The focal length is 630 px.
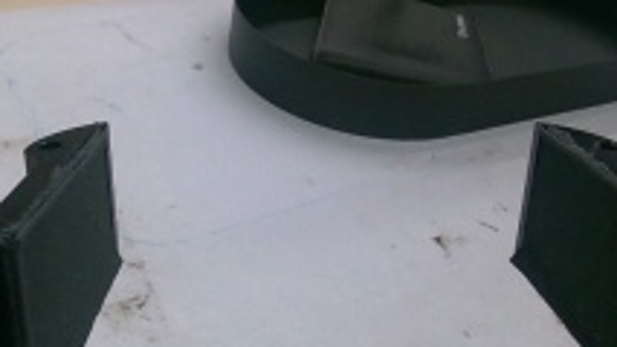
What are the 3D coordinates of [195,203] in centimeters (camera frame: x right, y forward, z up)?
(-4.4, 24.0, -1.2)

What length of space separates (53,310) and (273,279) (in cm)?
14.2

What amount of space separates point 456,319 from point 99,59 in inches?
8.42

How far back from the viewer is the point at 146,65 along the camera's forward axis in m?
0.317

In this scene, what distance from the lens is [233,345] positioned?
0.633 ft

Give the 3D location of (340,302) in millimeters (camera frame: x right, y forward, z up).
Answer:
(10, 215, -43)

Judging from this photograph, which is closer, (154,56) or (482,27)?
(154,56)

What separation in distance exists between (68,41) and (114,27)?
0.030 meters

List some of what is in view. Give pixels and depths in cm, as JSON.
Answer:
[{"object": "tray", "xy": [288, 59], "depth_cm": 28.8}]

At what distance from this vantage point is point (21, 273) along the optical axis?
69 mm

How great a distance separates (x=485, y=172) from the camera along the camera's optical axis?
29.2 centimetres

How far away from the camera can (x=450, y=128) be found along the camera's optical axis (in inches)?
12.06

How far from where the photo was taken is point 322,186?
0.262m

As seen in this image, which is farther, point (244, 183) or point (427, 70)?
point (427, 70)

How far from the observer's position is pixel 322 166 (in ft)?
0.897

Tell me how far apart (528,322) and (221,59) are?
0.201 meters

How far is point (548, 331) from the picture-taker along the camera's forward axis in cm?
22.1

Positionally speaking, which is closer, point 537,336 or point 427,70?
point 537,336
